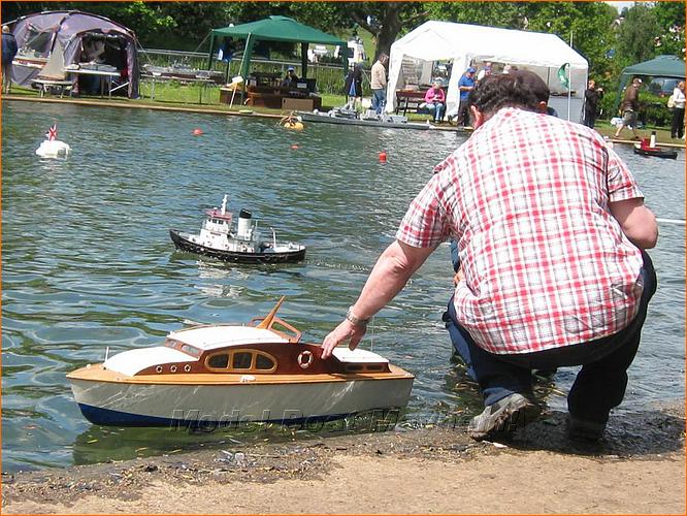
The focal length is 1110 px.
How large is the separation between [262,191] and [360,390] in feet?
40.6

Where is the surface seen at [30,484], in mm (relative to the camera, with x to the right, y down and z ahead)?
(-1533, 1109, 5438)

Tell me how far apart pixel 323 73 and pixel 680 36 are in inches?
1479

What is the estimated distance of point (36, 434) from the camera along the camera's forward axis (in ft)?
24.1

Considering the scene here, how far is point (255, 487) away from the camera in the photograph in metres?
5.25

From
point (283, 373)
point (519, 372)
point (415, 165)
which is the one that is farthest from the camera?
point (415, 165)

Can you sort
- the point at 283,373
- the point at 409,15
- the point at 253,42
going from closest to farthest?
the point at 283,373 < the point at 253,42 < the point at 409,15

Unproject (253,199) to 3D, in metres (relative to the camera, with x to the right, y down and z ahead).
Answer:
(-1.51, -0.98, 18.58)

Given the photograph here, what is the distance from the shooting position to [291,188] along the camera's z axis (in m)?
20.2

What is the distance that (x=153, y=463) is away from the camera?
19.3ft

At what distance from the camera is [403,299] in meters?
12.1

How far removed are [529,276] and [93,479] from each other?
237cm

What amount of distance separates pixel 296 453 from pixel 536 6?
66.4 metres

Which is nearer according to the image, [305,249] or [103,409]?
[103,409]

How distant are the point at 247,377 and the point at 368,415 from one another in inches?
40.0

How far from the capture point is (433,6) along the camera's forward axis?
68438 millimetres

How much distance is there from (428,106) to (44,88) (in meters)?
13.4

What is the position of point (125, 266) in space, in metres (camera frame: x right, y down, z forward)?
(-2.54, 0.10, 12.92)

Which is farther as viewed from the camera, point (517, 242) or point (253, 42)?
point (253, 42)

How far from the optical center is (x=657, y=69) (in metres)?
47.8

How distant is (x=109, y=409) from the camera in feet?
22.8

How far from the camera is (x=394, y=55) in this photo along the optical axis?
41.0m
